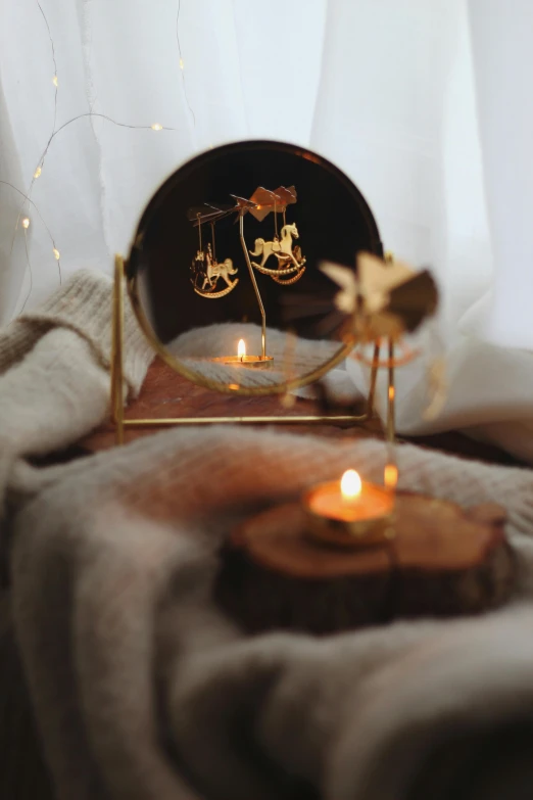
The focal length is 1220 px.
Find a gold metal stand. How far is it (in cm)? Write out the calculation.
Position in the image: (217, 421)
Edge pixels: (111, 366), (393, 415)
Size in pixels = sqrt((393 - 111)**2 + (415 - 366)**2) = 286 px
Actual size ~ 16.5 cm
Depth = focal length * actual size / size in pixels = 1220 * 16.5 / 286 = 70.4 cm
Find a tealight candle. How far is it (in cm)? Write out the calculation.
Position in the image: (349, 512)
Edge pixels: (304, 508), (391, 515)
Size in pixels = sqrt((391 - 304)**2 + (515 - 508)**2) = 87 px
Actual size ~ 4.0 cm
Depth = focal length * actual size / size in pixels = 1220 * 4.0 / 87 = 56.1 cm
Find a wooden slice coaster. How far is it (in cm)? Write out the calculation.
Position in the image: (369, 576)
Edge pixels: (217, 582), (512, 556)
Size in pixels = sqrt((512 - 217)**2 + (582 - 556)**2) = 296 px
Actual size ~ 13.2 cm
Depth = focal length * actual size / size in pixels = 1220 * 13.2 / 296 = 54.4 cm
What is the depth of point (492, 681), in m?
0.485
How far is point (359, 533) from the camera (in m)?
0.553
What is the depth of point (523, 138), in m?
0.753
